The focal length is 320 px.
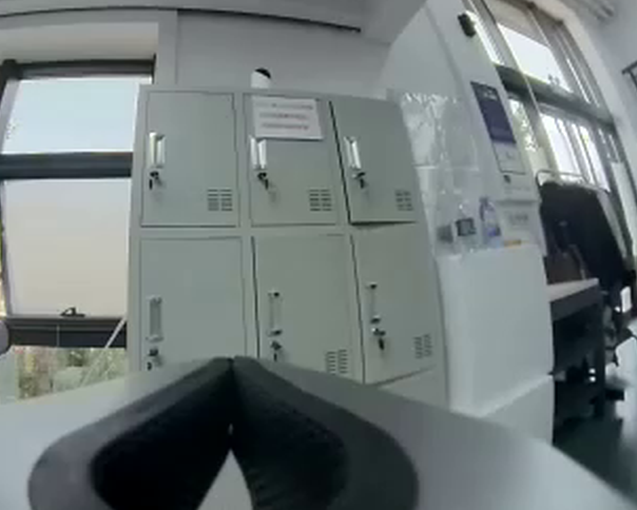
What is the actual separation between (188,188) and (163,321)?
0.35 metres

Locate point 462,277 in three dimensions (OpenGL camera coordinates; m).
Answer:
(0.452, -0.075, -1.017)

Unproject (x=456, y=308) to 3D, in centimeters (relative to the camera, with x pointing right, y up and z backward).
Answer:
(43.7, -17.3, -102.9)

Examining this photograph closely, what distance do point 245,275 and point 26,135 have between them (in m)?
1.52

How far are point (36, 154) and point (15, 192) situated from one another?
0.850 ft

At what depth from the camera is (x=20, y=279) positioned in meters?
1.16

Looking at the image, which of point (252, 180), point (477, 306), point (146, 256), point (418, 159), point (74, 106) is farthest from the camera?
point (74, 106)

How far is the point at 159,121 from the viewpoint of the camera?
75.6cm

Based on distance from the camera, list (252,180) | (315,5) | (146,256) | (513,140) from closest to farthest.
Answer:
(146,256)
(252,180)
(315,5)
(513,140)

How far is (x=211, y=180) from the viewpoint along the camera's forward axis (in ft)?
2.62

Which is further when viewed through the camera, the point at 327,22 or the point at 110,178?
the point at 327,22

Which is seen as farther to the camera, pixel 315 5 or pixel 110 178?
pixel 315 5

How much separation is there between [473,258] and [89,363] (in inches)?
65.97

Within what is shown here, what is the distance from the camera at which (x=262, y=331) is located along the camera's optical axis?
2.609 feet

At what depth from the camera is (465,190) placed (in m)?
1.17

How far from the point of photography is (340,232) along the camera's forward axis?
0.93 metres

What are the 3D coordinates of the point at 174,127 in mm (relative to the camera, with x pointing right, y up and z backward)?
(-392, 354, -771)

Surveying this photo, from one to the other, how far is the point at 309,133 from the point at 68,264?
52.07 inches

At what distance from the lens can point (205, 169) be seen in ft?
2.61

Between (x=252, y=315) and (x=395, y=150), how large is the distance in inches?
27.73

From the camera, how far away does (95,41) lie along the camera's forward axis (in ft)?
3.85

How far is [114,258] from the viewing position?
1363 mm

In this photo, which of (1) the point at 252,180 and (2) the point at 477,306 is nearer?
(1) the point at 252,180
